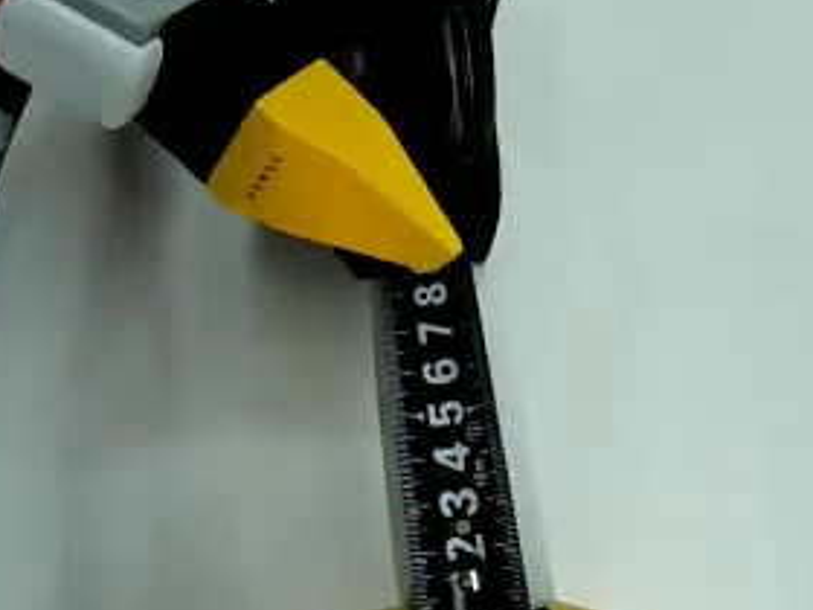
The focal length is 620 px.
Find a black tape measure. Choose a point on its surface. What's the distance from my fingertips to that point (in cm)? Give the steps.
Where the fingertips would meet: pixel (502, 581), depth ≈ 12.5 cm
Black tape measure: pixel (468, 596), depth ≈ 10.6 cm
Ahead = object depth − fingertip depth = 10.6 − 12.5 = -1.9 cm
Right of the fingertips ≈ -0.7 cm
Down from the fingertips ≈ -0.6 cm
Distance = √(ahead² + right² + down²) = √((-1.9)² + (-0.7)² + (-0.6)²) = 2.1 cm
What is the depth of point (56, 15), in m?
0.080
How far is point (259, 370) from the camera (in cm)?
14.9
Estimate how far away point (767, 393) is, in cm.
14.3
